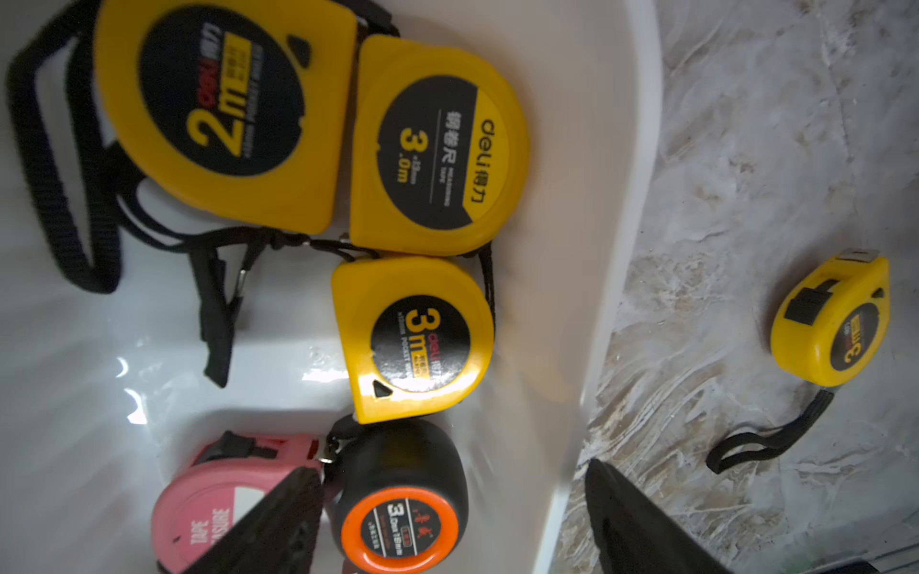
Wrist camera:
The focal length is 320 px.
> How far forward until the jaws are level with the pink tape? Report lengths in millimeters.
about 15 mm
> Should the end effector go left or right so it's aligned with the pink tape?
left
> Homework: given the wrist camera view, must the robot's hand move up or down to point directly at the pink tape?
down
